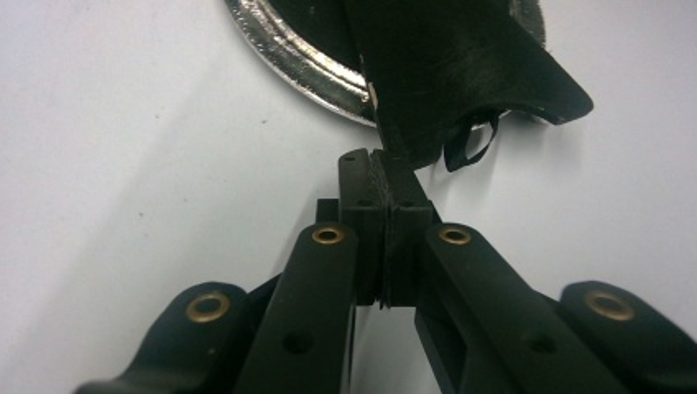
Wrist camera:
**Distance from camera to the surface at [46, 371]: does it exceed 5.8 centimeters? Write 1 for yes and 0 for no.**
1

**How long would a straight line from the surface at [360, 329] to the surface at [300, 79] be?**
About 8.4 centimeters

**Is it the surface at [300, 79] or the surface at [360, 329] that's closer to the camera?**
The surface at [360, 329]

